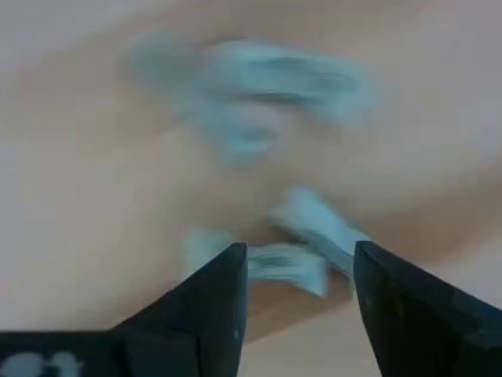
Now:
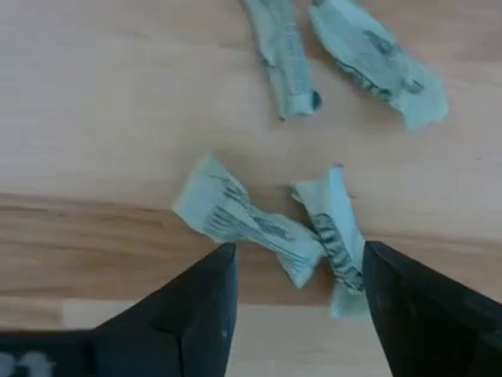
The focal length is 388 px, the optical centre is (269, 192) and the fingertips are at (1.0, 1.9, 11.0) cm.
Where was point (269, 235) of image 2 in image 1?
[270, 269]
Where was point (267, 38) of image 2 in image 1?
[197, 107]
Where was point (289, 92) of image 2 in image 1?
[233, 142]
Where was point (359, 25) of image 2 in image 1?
[267, 58]
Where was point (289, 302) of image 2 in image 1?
[314, 313]
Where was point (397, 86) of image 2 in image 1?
[325, 90]
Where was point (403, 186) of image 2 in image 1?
[373, 171]
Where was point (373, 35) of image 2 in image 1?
[284, 59]
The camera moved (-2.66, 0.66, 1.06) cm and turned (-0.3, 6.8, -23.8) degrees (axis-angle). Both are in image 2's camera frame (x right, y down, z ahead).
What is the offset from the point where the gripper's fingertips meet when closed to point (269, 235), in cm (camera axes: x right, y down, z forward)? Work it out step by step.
Match in image 1: (270, 269)
Lens distortion: small
With the camera's turn undone = (270, 269) rotated by (0.3, -6.8, 23.8) degrees = (194, 252)
Disparity in x = 194 - 269 = -75 px
Pixels from centre = 194 - 269 = -75 px
Depth = (focal length * move right - pixels from centre * move ahead) / disparity = (388 * (-2.66) - (-75) * 1.06) / (-75) = (-1032.08 - (-79.5)) / (-75) = -952.58 / (-75) = 12.7 cm
Right of the camera = (x - centre x) * depth / focal length = (269 - 269) * 12.7 / 388 = 0.0 cm
Down from the camera = (y - centre y) * depth / focal length = (235 - 192) * 12.7 / 388 = 1.4 cm
Offset = (right, down, depth) - fingertips = (0.0, 1.4, 12.7) - (1.0, 1.9, 11.0) = (-1.0, -0.5, 1.7) cm
Is that point where the fingertips would close? no
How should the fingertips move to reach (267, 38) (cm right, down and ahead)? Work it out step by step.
Match in image 1: (197, 107)
Lens distortion: small
With the camera's turn undone = (197, 107) rotated by (0.3, -6.8, 23.8) degrees = (192, 71)
Disparity in x = 192 - 267 = -75 px
Pixels from centre = 192 - 269 = -77 px
Depth = (focal length * move right - pixels from centre * move ahead) / disparity = (388 * (-2.66) - (-77) * 1.06) / (-75) = (-1032.08 - (-81.62)) / (-75) = -950.46 / (-75) = 12.7 cm
Right of the camera = (x - centre x) * depth / focal length = (267 - 269) * 12.7 / 388 = -0.1 cm
Down from the camera = (y - centre y) * depth / focal length = (38 - 192) * 12.7 / 388 = -5.0 cm
Offset = (right, down, depth) - fingertips = (-0.1, -5.0, 12.7) - (1.0, 1.9, 11.0) = (-1.1, -6.9, 1.7) cm
Is that point where the fingertips would close? no
